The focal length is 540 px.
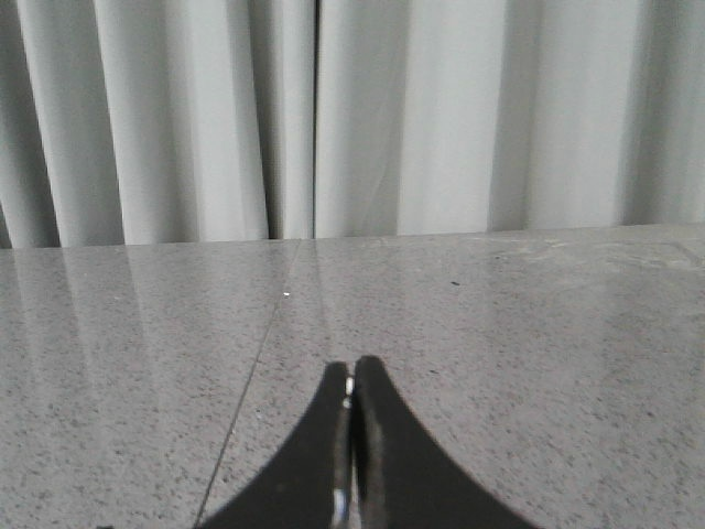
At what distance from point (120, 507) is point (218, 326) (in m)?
0.200

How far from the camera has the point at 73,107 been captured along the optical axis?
691mm

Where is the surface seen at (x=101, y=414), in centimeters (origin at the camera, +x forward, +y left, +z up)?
(32.9, 14.9, -9.8)

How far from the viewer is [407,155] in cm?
71.3

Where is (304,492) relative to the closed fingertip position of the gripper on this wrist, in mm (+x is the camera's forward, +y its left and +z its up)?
(-48, 9, 2)

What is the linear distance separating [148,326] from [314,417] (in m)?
0.398

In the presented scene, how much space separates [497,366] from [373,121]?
1.352ft

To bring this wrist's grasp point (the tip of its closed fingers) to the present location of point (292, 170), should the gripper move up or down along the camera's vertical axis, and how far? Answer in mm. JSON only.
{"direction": "up", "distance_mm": 135}

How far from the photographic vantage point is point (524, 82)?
26.24 inches

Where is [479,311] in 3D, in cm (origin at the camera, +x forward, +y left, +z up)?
(45.6, -10.9, -5.0)

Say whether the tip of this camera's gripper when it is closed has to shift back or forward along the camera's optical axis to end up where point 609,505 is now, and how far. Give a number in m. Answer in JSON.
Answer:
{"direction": "forward", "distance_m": 0.128}

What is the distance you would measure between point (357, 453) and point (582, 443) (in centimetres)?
24.0

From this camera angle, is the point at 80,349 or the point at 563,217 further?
the point at 563,217

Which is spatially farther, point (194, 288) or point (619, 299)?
point (194, 288)

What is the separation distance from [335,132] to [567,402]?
1.459 feet

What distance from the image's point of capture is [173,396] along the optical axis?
0.346m

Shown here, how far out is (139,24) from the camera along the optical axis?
2.143ft

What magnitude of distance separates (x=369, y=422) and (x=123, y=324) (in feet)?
1.378

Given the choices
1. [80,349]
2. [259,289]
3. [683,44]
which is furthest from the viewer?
[683,44]

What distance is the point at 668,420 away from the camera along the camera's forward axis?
30.3cm

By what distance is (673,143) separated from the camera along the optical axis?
27.29 inches

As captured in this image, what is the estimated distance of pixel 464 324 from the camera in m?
0.433

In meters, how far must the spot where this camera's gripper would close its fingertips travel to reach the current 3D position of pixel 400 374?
0.251

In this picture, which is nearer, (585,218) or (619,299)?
(619,299)

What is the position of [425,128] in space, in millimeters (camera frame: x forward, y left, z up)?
(694, -98, 158)

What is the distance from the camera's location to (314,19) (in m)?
0.637

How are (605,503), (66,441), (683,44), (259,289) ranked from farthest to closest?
(683,44)
(259,289)
(66,441)
(605,503)
